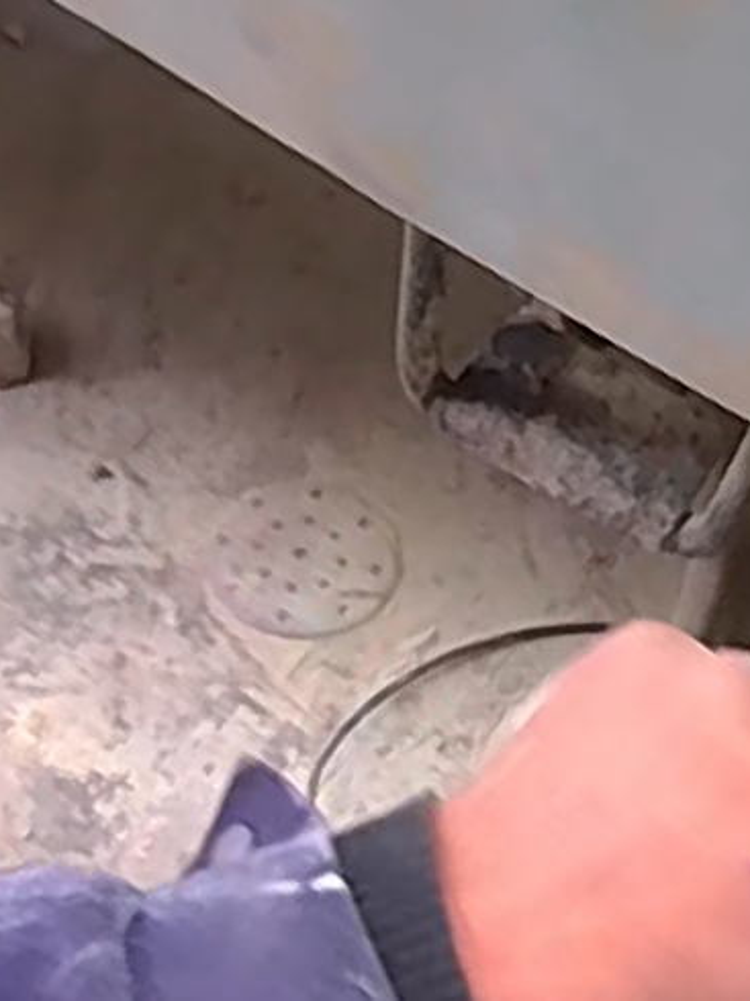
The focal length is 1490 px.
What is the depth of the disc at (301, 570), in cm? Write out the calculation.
Endpoints: (202, 564), (402, 564)
Real size ≈ 15.5 cm
Size in the image = 402 - 202 = 200 px
Depth = focal length · real size / size in the image = 1490 · 15.5 / 200 = 115.5 cm
